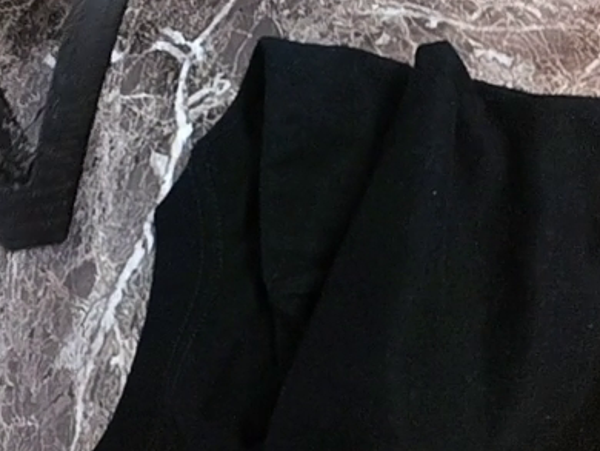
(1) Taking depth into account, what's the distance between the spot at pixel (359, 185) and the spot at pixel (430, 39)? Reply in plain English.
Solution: ~7.8 cm
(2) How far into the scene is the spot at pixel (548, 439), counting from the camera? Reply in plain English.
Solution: It's 12.9 cm away.
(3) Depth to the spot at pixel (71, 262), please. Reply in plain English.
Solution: Somewhere near 21.4 cm.
